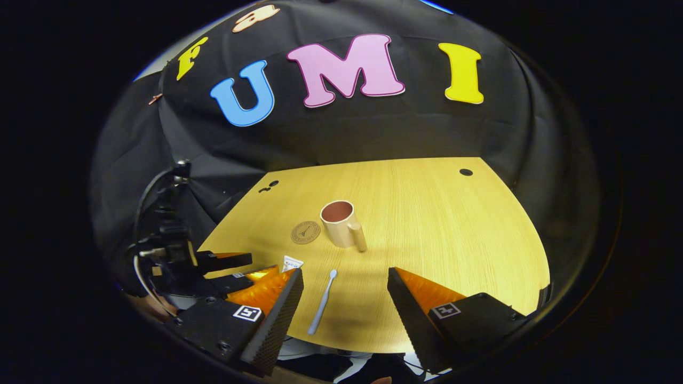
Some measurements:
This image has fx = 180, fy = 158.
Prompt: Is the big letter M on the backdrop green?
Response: No, the big letter M is pink.

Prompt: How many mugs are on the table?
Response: There is one mug on the table.

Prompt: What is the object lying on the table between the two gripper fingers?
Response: It is a toothbrush.

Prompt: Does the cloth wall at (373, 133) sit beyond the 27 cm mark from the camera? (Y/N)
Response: Y

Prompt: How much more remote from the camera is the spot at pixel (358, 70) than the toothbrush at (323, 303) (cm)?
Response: 11.3

